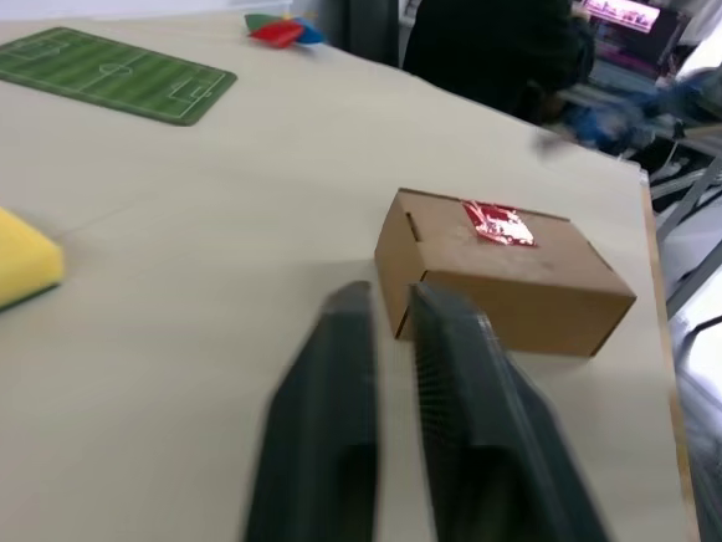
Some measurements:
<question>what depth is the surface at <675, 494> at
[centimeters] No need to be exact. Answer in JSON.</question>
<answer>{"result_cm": 25}</answer>
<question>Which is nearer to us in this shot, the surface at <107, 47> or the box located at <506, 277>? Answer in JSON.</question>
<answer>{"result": "box located at <506, 277>"}</answer>
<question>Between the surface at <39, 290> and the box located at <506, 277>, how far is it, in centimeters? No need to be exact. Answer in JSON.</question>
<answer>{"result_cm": 24}</answer>
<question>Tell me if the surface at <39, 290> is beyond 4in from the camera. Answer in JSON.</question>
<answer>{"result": true}</answer>
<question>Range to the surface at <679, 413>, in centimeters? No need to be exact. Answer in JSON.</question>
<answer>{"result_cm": 29}</answer>
